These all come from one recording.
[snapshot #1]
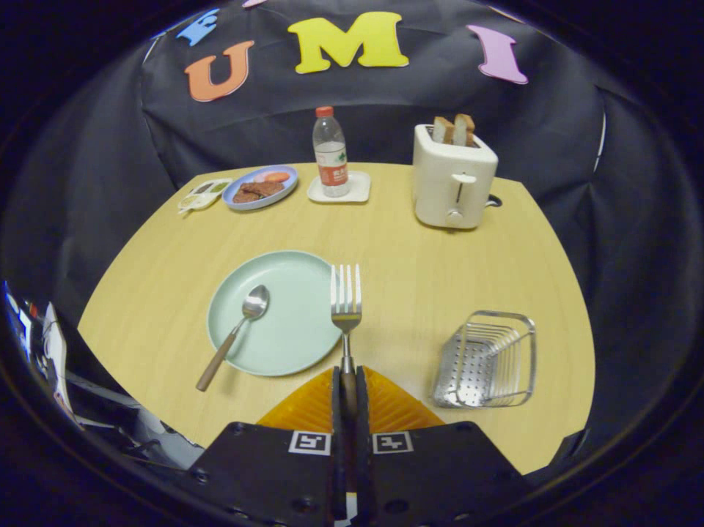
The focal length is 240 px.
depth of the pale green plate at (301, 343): 27 cm
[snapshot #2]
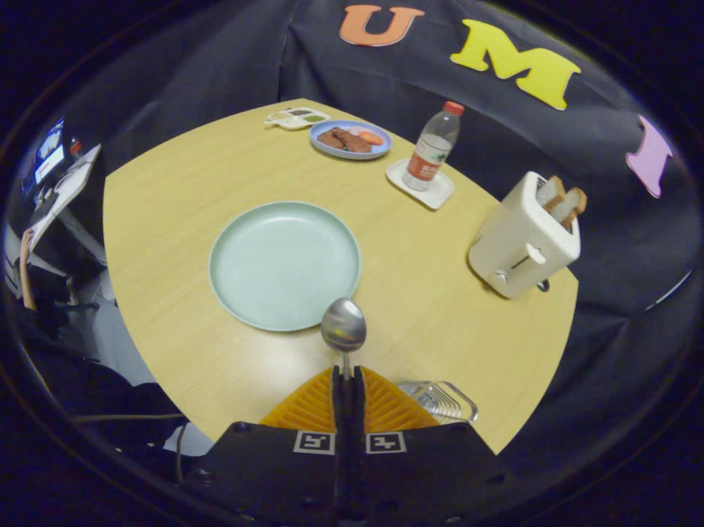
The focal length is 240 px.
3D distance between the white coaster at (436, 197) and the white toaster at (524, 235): 23 cm
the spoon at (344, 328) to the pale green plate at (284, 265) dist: 18 cm
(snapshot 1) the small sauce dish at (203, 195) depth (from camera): 56 cm
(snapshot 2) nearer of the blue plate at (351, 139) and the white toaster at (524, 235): the white toaster
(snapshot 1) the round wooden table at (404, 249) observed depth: 38 cm
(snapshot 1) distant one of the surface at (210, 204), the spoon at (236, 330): the surface at (210, 204)
